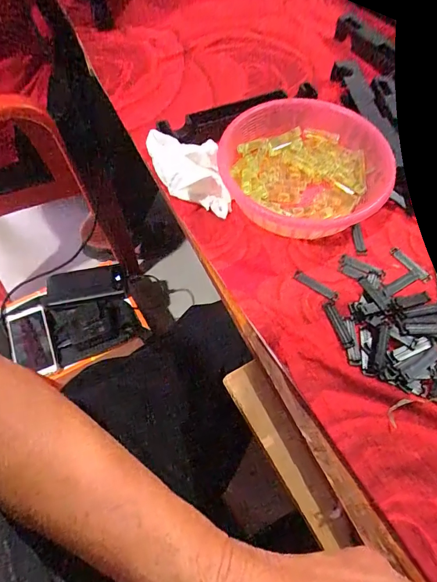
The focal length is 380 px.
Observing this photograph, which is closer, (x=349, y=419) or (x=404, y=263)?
(x=349, y=419)

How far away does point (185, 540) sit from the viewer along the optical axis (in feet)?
0.567

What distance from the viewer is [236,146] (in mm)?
409

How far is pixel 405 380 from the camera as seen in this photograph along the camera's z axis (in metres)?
0.317

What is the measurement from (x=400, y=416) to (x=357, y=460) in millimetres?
51

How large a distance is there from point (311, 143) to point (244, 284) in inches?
7.48

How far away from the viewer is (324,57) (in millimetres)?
516

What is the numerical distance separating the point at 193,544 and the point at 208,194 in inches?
11.78

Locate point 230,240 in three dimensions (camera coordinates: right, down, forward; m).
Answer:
(0.013, -0.051, 0.385)

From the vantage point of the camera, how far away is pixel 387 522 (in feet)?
0.888

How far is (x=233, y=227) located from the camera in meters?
0.394

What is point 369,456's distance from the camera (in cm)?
29.3

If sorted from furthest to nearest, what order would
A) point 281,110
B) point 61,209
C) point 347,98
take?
point 61,209, point 347,98, point 281,110

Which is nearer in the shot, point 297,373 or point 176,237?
point 297,373

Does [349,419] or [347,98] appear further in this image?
[347,98]

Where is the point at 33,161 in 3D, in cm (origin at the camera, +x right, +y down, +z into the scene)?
(-28.4, -20.0, 58.6)

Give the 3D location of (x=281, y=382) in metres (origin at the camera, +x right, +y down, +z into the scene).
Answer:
(0.053, 0.078, 0.323)

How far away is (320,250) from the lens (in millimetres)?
381

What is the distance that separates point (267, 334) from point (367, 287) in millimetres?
109

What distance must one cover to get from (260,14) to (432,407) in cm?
62.7

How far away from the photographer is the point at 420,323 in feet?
1.111

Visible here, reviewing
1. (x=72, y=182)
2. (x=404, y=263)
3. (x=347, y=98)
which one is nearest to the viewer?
(x=404, y=263)

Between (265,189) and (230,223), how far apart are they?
5.3 centimetres
